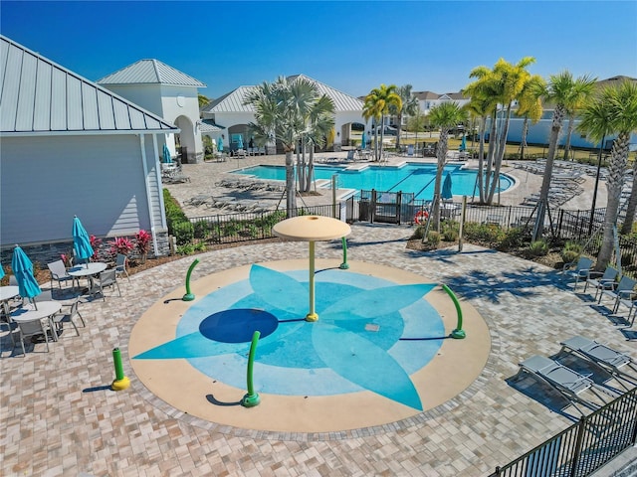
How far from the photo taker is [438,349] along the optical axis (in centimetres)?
1091

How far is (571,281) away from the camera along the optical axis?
14.8 metres

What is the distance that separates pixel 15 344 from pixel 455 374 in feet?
36.5

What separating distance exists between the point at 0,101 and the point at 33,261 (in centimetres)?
568

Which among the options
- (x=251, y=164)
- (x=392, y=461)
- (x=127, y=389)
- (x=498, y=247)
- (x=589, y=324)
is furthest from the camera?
(x=251, y=164)

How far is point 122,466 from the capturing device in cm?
729

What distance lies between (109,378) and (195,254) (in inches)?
332

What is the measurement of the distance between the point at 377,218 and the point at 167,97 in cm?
2857

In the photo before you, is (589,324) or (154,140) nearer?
(589,324)

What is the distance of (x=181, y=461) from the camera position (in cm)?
737

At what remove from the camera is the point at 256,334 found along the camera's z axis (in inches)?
348

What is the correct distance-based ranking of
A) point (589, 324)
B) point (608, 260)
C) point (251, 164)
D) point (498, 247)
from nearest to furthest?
point (589, 324), point (608, 260), point (498, 247), point (251, 164)

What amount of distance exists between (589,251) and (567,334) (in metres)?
7.73

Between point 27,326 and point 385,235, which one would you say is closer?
point 27,326

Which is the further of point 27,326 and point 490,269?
point 490,269

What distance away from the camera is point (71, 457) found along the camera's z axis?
748 cm

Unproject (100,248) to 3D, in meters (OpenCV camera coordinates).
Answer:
(-8.43, 0.40, 16.47)

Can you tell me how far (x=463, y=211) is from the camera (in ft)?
57.2

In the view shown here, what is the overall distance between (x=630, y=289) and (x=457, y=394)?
7.34 m

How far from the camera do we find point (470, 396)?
905 cm

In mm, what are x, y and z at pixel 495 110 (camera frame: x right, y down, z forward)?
(10121, -7327, 24438)

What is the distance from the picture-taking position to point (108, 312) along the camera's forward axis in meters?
12.9

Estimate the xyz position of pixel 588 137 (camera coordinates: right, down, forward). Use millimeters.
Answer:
(10032, -3750, 15836)
